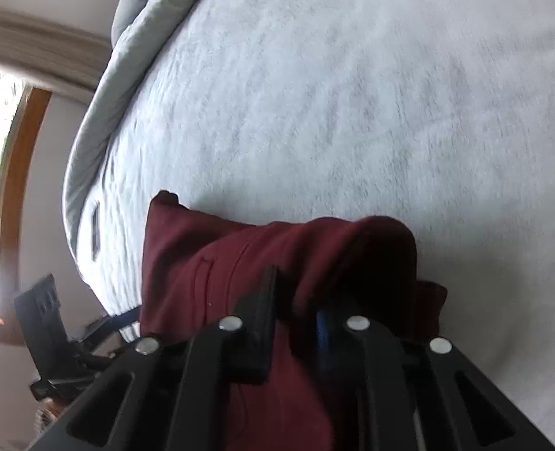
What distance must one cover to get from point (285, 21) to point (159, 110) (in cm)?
34.2

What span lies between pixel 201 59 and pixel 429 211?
496 mm

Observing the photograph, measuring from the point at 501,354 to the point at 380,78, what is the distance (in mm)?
223

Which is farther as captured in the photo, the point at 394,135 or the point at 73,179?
the point at 73,179

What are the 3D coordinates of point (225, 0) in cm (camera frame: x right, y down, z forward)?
(-12.9, -50.5, 44.7)

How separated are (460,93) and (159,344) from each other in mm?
217

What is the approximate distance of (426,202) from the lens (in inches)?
6.05

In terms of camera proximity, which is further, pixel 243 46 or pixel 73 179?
pixel 73 179

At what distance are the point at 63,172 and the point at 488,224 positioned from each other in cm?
177.1

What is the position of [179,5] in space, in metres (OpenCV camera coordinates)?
(-0.305, -0.639, 0.559)

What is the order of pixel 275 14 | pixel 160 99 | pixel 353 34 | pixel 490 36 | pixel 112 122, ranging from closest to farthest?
pixel 490 36 < pixel 353 34 < pixel 275 14 < pixel 160 99 < pixel 112 122

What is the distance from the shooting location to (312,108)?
0.773ft

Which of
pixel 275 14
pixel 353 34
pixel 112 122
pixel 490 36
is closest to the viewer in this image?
pixel 490 36

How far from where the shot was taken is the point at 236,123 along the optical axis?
316 mm

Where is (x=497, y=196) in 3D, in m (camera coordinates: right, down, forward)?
(0.130, -0.015, 0.120)

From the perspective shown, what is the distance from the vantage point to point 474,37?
0.421 feet

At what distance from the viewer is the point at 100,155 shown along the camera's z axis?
2.404 feet

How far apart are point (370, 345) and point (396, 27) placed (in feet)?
0.844

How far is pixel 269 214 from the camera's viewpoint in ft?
0.824

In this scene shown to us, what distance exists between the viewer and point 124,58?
59.3 centimetres

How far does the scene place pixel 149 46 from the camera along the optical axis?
23.94 inches

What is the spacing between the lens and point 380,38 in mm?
192

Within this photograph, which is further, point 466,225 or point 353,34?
point 353,34
